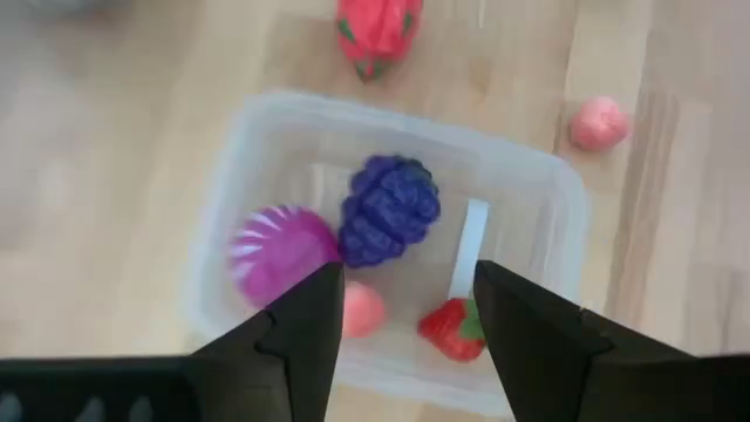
1. xyz of the dark purple berry relative to the camera, in m, axes x right, y down, z forward.
[0.006, -0.002, 0.180]
